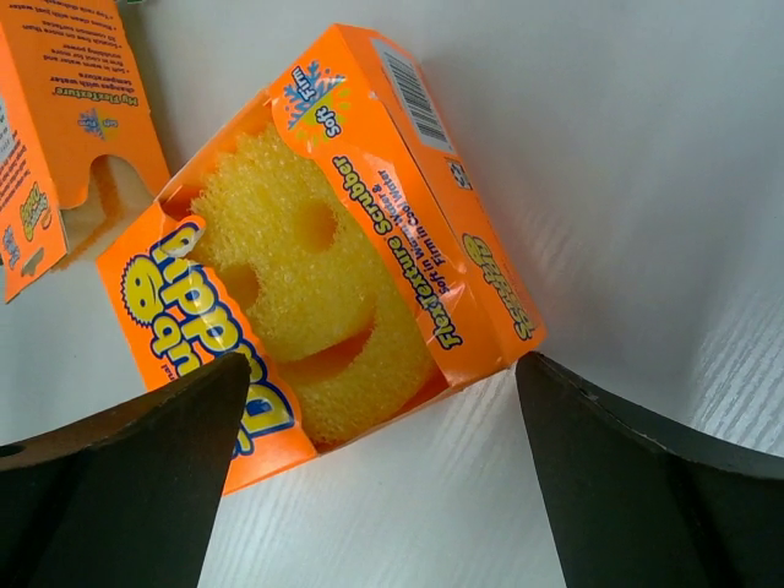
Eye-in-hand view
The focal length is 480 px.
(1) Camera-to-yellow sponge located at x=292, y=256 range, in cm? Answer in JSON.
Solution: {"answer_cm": 14.1}
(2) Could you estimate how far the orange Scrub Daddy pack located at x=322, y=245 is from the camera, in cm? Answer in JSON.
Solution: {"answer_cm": 13.6}
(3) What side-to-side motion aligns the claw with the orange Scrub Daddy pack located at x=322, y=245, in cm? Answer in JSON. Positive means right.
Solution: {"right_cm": -1.6}
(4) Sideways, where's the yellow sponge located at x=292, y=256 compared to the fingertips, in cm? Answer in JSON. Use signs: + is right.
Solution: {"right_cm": -2.5}
